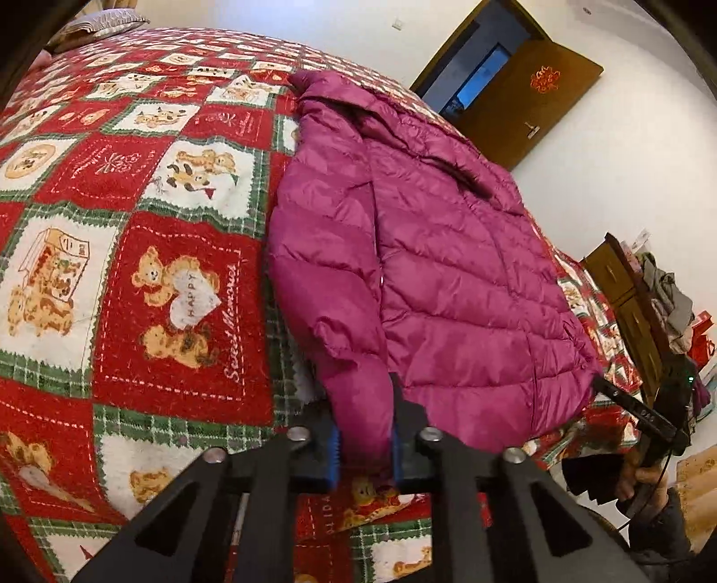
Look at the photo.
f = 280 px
Operator: camera to the magenta quilted puffer jacket seen at (448, 269) distance pls
[a] 94 millimeters
[b] 49 millimeters
[c] 181 millimeters
Robot: c
Operator: Is point (245, 101) set back farther from the camera than point (148, 184)?
[a] Yes
[b] No
Robot: a
Operator: Estimate depth: point (531, 113).
[a] 2787 millimeters
[b] 1521 millimeters
Robot: b
